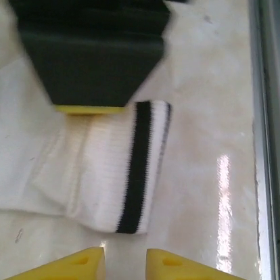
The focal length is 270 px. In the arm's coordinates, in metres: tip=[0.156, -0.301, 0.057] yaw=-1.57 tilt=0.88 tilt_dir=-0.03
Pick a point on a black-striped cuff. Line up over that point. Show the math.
Black-striped cuff: at (138, 169)
Going straight down, the gripper lands at: (122, 269)
Error right in the picture ≈ 0.007 m
Error up in the picture ≈ 0.046 m
Picture right, in the arm's axes = (cos(yaw), sin(yaw)) = (cos(-1.57), sin(-1.57)) = (0.001, -1.000)
Picture up, in the arm's axes = (-sin(yaw), cos(yaw)) = (1.000, 0.001)
Move = error right * picture right + error up * picture up = 0.007 * (0.001, -1.000) + 0.046 * (1.000, 0.001) = (0.046, -0.007) m
Goal = tip + move = (0.156, -0.301) + (0.046, -0.007) = (0.202, -0.308) m
Distance to move = sqrt(0.046^2 + (-0.007)^2) = 0.047 m
Already lined up (within 0.02 m)? 0.047 >= 0.02, so no
